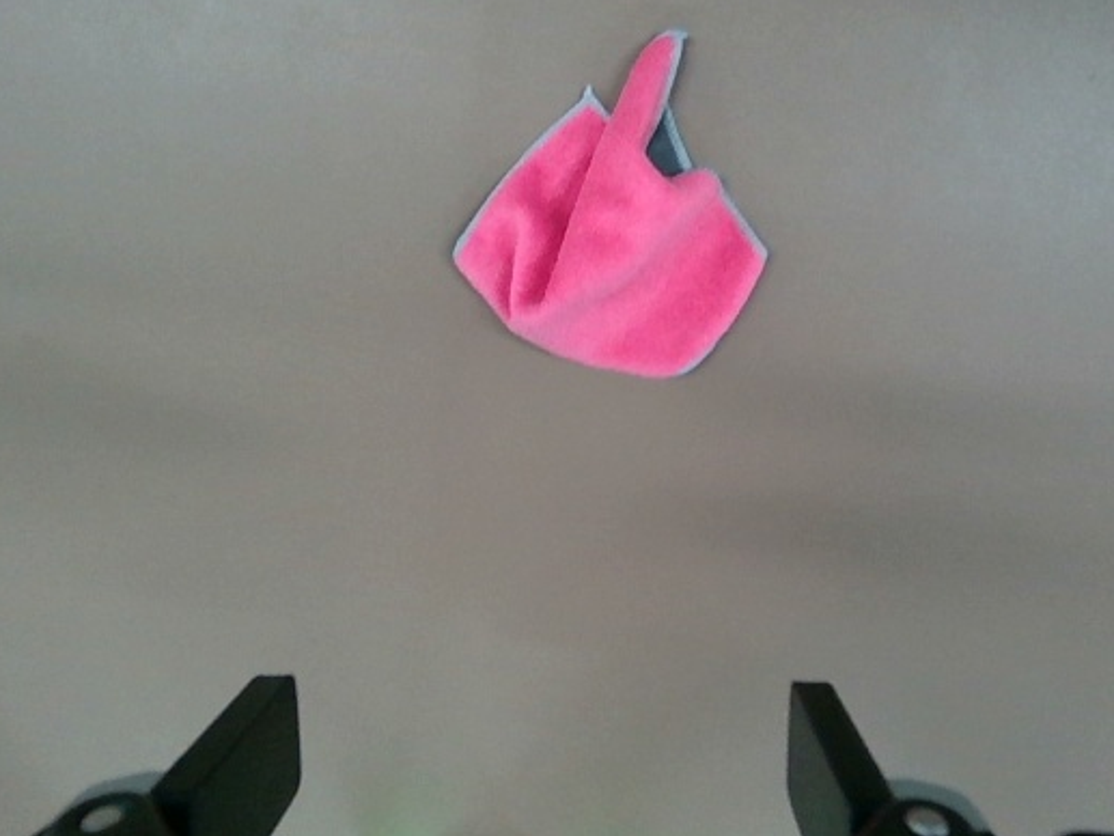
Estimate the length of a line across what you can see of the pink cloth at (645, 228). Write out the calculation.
Physical size ~ 17.0 cm
Edges: (545, 133), (735, 314)
Size in the image = sqrt((735 - 545)**2 + (314 - 133)**2) = 262 px
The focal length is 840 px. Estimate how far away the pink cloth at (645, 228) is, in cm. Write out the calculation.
Distance from the camera = focal length * physical size / size in the image = 840 * 17.0 / 262 = 54.5 cm
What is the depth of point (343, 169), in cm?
53.1
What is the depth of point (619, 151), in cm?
50.6
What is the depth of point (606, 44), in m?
0.515
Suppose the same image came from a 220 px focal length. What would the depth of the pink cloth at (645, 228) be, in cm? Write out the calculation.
Distance from the camera = focal length * physical size / size in the image = 220 * 17.0 / 262 = 14.3 cm
